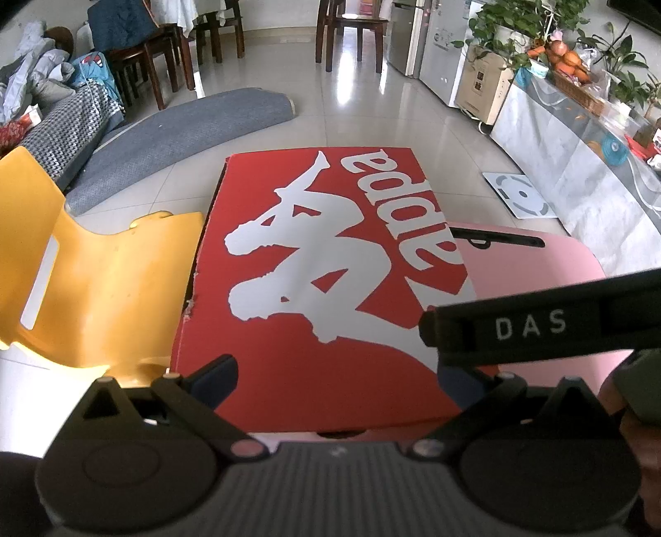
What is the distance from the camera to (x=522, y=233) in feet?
1.547

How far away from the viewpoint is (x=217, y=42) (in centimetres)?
188.1

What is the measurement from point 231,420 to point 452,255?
0.224 metres

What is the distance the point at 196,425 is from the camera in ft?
0.208

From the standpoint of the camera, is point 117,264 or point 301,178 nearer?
point 301,178

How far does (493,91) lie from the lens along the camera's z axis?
3.447 ft

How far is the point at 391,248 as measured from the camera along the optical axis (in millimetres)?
267

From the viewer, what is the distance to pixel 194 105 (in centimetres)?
113.9

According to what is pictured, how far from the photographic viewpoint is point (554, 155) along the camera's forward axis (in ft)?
2.837

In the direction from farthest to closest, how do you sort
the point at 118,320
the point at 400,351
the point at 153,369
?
the point at 118,320 → the point at 153,369 → the point at 400,351

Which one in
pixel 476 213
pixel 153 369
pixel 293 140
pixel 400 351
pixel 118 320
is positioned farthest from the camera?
pixel 293 140

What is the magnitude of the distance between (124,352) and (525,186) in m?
1.300

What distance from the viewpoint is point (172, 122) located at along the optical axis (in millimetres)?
1055

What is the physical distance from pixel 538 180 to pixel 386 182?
3.402 feet

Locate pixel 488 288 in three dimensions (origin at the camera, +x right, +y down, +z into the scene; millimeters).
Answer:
(212, 10, 392)

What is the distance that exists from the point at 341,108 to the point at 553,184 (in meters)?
1.015

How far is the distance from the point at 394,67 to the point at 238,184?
2313 mm

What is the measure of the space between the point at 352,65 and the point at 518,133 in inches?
56.74

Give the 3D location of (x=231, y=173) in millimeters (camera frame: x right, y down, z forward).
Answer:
(-125, -129, 334)

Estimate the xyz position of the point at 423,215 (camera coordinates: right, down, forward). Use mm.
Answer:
(86, -66, 293)

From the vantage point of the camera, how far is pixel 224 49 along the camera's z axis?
227.3cm

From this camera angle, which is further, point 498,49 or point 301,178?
point 498,49

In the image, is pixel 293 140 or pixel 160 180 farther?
pixel 293 140
